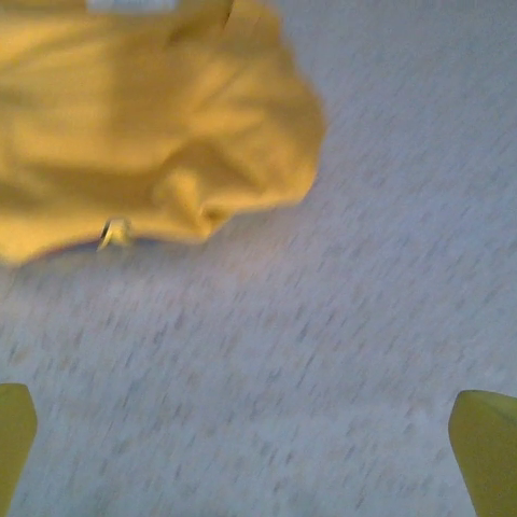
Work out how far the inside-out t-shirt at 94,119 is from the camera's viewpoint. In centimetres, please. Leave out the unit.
17.8
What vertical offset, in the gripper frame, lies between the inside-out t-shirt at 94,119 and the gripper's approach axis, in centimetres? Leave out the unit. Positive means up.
+4.5
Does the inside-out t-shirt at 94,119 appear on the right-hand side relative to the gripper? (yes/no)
no
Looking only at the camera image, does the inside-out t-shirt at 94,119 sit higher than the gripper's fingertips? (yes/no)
yes
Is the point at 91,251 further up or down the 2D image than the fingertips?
up
